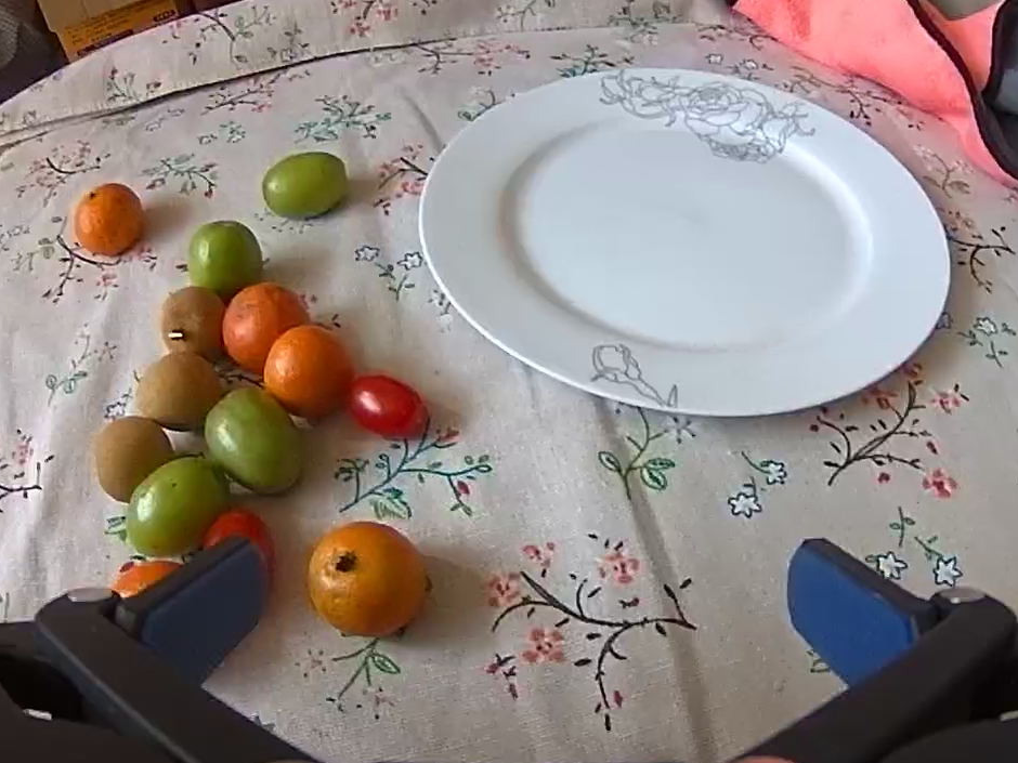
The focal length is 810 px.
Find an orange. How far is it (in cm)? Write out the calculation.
Pixel: (364, 567)
Edge pixels: (308, 579), (426, 579)
Apparent size = 426 - 308 = 118 px
Real size: about 3.2 cm
Depth = focal length * real size / apparent size = 810 * 3.2 / 118 = 22.0 cm
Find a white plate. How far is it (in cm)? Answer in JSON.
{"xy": [658, 235], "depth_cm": 31.4}
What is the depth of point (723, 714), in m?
0.20
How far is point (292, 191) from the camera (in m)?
0.33
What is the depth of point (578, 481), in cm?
24.2
